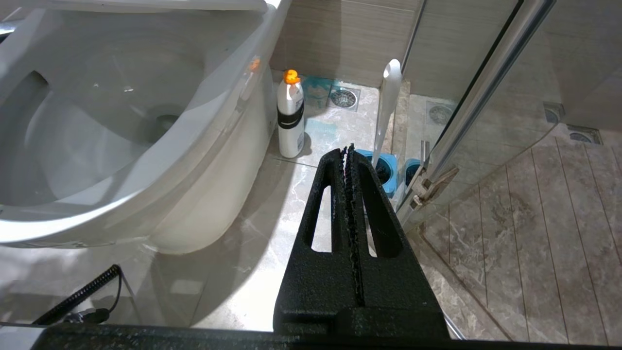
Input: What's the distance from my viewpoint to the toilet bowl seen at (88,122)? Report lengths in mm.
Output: approximately 555 mm
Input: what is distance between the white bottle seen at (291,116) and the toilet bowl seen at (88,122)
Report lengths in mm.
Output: approximately 378 mm
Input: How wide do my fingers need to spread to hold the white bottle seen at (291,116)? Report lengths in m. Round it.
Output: approximately 0.06 m
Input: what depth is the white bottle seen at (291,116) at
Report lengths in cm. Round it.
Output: approximately 69 cm
